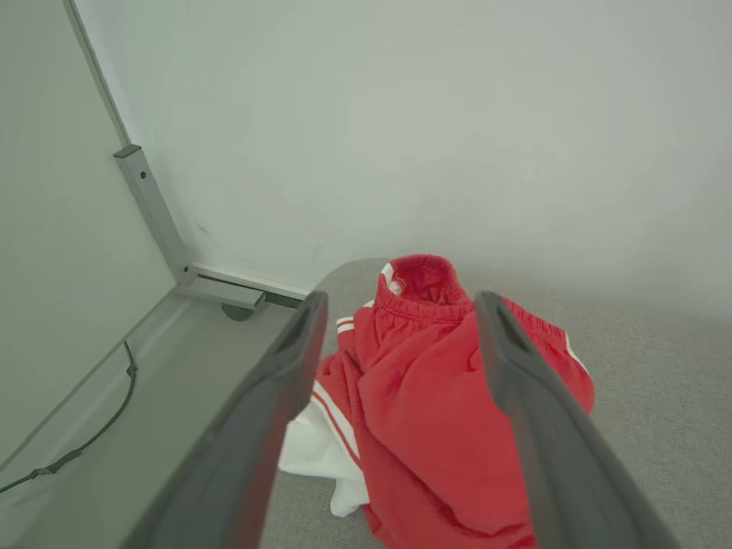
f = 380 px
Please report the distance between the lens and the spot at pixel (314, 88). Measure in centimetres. 49.0 cm
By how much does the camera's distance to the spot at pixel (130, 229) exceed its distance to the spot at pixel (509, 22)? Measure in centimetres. 29.0 cm
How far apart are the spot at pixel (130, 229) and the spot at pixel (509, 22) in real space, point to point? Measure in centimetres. 64.9 cm
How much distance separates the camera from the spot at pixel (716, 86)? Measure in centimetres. 33.5 cm
